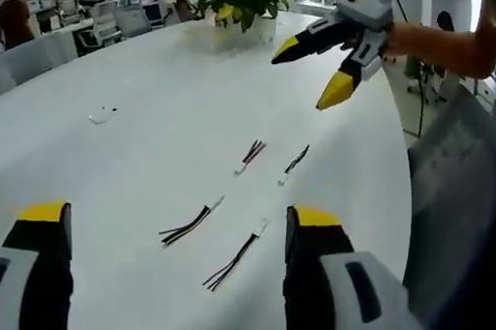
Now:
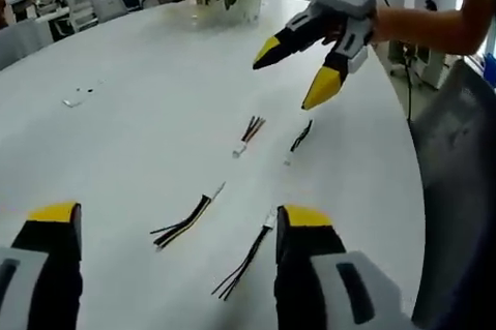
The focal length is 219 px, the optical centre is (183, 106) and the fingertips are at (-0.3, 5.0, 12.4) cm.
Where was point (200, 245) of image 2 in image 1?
[196, 249]
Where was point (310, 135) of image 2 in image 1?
[306, 158]
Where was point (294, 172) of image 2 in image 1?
[288, 191]
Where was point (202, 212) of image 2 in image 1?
[202, 220]
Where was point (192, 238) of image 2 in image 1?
[191, 242]
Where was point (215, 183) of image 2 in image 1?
[215, 196]
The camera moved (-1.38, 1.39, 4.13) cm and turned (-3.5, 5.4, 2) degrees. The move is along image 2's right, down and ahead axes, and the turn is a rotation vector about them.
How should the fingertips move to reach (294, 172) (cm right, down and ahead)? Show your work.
Match in image 1: (288, 191)
Lens distortion: large, but it has little effect on this depth
Without the rotation = (288, 191) rotated by (3.5, -5.4, -2) degrees = (264, 170)
Shift in x = 264 - 294 = -30 px
Pixels from centre = 264 - 183 = 81 px
Depth = (focal length * move right - pixels from centre * move ahead) / shift = (219 * (-1.38) - 81 * 4.13) / (-30) = (-302.22 - 334.53) / (-30) = -636.75 / (-30) = 21.2 cm
Right of the camera ~ 12.3 cm
Down from the camera ~ 7.3 cm
Offset = (right, down, depth) - fingertips = (12.3, 7.3, 21.2) - (-0.3, 5.0, 12.4) = (12.6, 2.3, 8.8) cm
Between the fingers? no
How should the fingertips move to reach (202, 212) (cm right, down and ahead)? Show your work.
Match in image 1: (202, 220)
Lens distortion: large, but it has little effect on this depth
Without the rotation = (202, 220) rotated by (3.5, -5.4, -2) degrees = (185, 203)
Shift in x = 185 - 202 = -17 px
Pixels from centre = 185 - 183 = 2 px
Depth = (focal length * move right - pixels from centre * move ahead) / shift = (219 * (-1.38) - 2 * 4.13) / (-17) = (-302.22 - 8.26) / (-17) = -310.48 / (-17) = 18.3 cm
Right of the camera ~ 1.7 cm
Down from the camera ~ 9.8 cm
Offset = (right, down, depth) - fingertips = (1.7, 9.8, 18.3) - (-0.3, 5.0, 12.4) = (2.0, 4.8, 5.9) cm
Between the fingers? no
